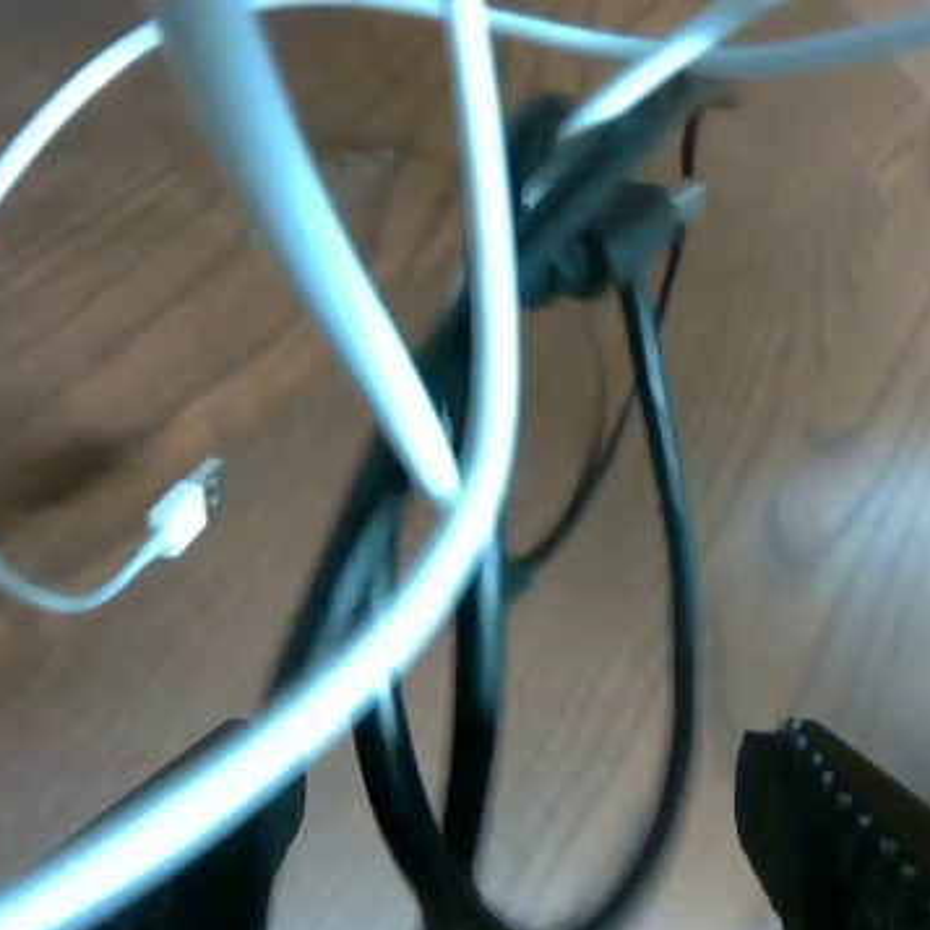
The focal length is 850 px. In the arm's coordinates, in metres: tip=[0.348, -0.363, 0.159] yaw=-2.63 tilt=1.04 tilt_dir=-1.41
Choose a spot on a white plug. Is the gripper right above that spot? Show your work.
White plug: at (181, 517)
Where the gripper would land: (204, 848)
Error right in the image: about -0.023 m
Error up in the image: about 0.088 m
Image right, in the arm's axes = (cos(yaw), sin(yaw)) = (cos(-2.63), sin(-2.63)) = (-0.872, -0.490)
Image up, in the arm's axes = (-sin(yaw), cos(yaw)) = (0.490, -0.872)
Move = error right * image right + error up * image up = -0.023 * (-0.872, -0.490) + 0.088 * (0.490, -0.872) = (0.063, -0.065) m
Target = tip + move = (0.348, -0.363) + (0.063, -0.065) = (0.411, -0.428) m
Distance to move = sqrt(0.063^2 + (-0.065)^2) = 0.091 m
Lined up (within 0.02 m)? 0.091 >= 0.02, so no
